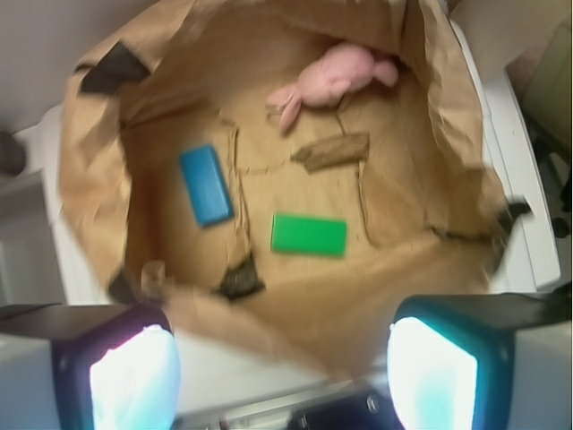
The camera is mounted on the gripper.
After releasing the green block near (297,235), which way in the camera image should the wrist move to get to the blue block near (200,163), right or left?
Left.
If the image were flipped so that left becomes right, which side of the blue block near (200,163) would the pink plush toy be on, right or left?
Left.
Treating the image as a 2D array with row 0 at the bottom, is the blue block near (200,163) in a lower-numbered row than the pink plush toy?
Yes.
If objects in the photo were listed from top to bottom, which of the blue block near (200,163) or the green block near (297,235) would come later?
The green block.
